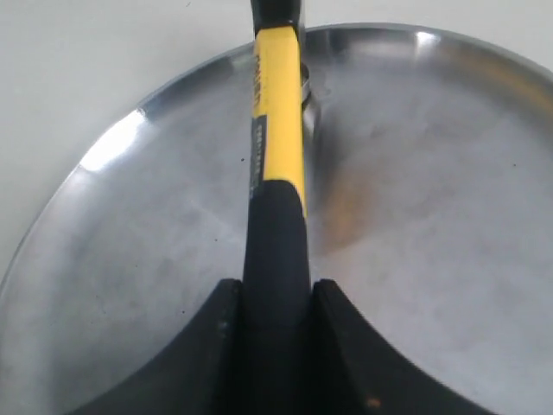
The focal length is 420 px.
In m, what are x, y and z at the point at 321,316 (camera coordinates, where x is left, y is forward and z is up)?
(-0.011, 0.097, -0.029)

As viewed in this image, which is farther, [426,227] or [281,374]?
[426,227]

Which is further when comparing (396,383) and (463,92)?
(463,92)

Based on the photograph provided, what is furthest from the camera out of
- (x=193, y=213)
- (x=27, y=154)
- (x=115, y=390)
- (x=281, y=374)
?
(x=27, y=154)

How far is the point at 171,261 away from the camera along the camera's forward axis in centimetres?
20.6

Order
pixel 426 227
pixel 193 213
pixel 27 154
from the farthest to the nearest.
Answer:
pixel 27 154
pixel 193 213
pixel 426 227

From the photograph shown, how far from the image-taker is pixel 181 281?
7.82 inches

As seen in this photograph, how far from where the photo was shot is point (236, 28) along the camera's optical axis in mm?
312

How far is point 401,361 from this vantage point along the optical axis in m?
0.077

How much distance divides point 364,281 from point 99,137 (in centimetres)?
19.5

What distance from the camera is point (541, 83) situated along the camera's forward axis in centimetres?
18.4

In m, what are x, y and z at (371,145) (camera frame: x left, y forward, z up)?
(-0.046, 0.207, 0.022)

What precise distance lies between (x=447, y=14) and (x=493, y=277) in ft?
0.565

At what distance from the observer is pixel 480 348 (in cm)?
14.6

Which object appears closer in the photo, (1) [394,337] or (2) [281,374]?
(2) [281,374]

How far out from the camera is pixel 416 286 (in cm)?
16.4

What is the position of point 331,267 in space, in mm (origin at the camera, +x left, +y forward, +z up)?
(-24, 180, -33)

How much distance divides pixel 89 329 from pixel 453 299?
0.520 ft

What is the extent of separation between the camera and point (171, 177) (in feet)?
0.770

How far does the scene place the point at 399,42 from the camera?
22.2 cm

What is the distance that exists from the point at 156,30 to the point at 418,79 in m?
0.222

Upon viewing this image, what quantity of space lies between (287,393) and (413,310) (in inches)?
3.33

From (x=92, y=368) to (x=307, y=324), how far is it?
0.132 m
